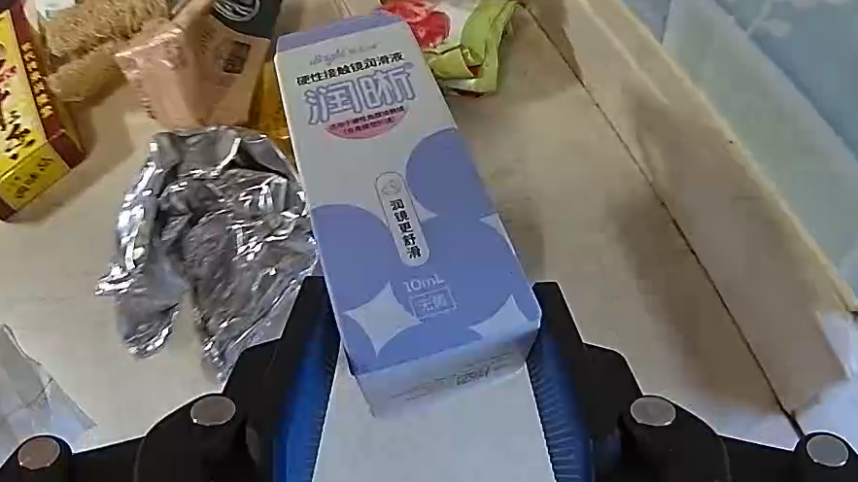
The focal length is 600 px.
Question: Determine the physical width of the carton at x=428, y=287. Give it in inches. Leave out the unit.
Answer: 1.3

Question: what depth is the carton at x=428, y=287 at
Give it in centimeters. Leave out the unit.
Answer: 10.7

